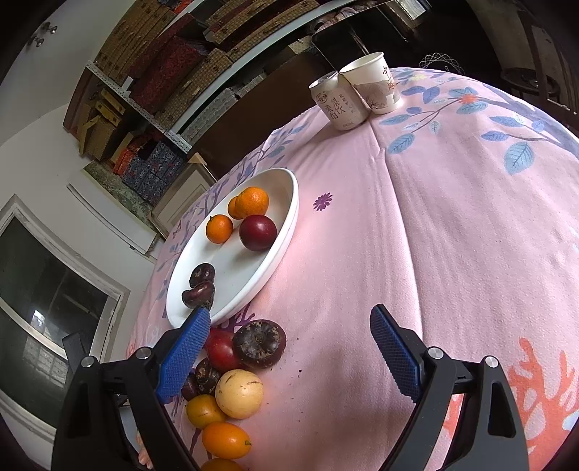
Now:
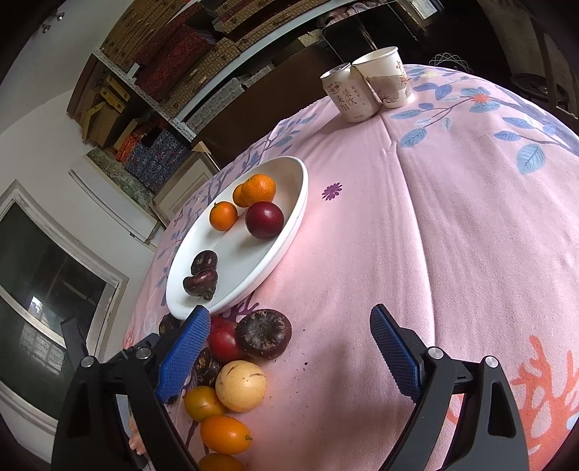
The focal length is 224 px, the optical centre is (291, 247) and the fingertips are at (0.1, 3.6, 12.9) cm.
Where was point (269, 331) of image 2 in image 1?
[263, 340]
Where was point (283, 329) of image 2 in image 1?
[277, 339]
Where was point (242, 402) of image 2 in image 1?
[240, 409]
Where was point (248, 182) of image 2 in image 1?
[241, 194]
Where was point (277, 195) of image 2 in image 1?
[270, 206]
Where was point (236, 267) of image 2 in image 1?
[232, 279]
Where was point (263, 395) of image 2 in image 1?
[261, 402]
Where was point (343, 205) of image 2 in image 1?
[334, 215]
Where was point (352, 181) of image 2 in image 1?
[342, 191]
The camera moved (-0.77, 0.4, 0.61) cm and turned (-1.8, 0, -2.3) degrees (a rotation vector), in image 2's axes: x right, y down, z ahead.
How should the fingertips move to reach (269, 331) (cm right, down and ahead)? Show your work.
In image 1: (263, 340)
Lens distortion: small
With the camera's turn undone = (263, 340) rotated by (1.8, 0, 2.3) degrees = (260, 331)
Shift in x = 260 - 269 = -9 px, too small to triangulate
Depth by eye: about 15.6 cm
Right of the camera: about -1.6 cm
Down from the camera: about 6.2 cm
Offset = (right, down, depth) - fingertips = (-1.6, 6.2, 15.6) - (0.1, 3.6, 12.9) = (-1.7, 2.6, 2.7) cm
Between the fingers? no
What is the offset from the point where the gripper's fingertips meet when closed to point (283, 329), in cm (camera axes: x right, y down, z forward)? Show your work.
In image 1: (277, 339)
Lens distortion: small
With the camera's turn undone = (277, 339) rotated by (1.8, 0, 2.3) degrees = (274, 330)
Shift in x = 274 - 283 = -9 px, too small to triangulate
Depth by eye: about 15.6 cm
Right of the camera: about -0.6 cm
Down from the camera: about 6.1 cm
Offset = (right, down, depth) - fingertips = (-0.6, 6.1, 15.6) - (0.1, 3.6, 12.9) = (-0.7, 2.5, 2.7) cm
Between the fingers? no
